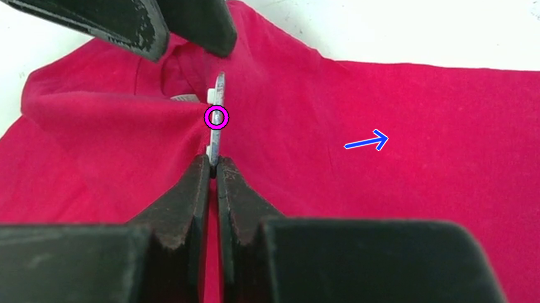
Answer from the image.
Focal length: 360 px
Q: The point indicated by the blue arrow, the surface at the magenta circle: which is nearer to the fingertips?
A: the surface at the magenta circle
